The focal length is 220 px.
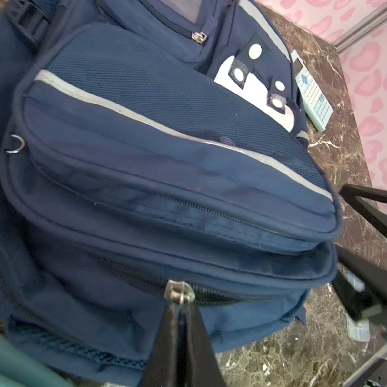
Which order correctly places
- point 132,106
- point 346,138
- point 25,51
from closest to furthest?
point 132,106, point 25,51, point 346,138

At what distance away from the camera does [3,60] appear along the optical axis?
0.537ft

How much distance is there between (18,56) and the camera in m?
0.17

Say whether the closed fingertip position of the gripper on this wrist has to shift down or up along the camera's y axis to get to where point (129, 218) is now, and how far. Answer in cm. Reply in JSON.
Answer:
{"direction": "up", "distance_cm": 3.7}

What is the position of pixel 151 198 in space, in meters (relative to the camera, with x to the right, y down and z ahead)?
(-0.025, 0.003, 0.126)

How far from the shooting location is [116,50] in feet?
0.54

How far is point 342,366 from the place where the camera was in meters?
0.39

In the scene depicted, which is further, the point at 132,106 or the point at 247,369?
the point at 247,369

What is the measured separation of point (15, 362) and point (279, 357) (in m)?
0.32

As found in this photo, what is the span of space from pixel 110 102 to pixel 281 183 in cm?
13.5

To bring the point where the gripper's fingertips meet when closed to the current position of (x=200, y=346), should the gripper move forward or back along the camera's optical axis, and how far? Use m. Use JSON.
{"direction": "back", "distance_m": 0.027}

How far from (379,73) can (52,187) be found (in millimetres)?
846

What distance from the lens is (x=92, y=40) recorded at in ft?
0.52

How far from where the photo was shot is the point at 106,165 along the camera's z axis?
12.1 cm

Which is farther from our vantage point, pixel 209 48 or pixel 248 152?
pixel 209 48

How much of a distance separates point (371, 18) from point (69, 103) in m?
0.84

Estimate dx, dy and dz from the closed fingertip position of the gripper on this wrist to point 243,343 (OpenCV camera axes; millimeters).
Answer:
(46, 66, 87)

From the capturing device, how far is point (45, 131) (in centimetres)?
11.9

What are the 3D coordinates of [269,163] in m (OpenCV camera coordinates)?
(0.056, -0.021, 0.167)

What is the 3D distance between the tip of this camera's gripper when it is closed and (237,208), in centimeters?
6.7

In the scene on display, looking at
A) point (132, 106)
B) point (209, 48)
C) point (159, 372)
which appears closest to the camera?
point (159, 372)

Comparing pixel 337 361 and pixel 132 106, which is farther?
pixel 337 361

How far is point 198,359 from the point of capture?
0.211 feet

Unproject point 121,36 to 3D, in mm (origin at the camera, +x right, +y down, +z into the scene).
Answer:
(-58, -119, 171)

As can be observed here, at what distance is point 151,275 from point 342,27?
2.738ft

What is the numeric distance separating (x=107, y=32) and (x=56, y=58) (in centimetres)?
4.8

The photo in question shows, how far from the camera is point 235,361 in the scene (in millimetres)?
278
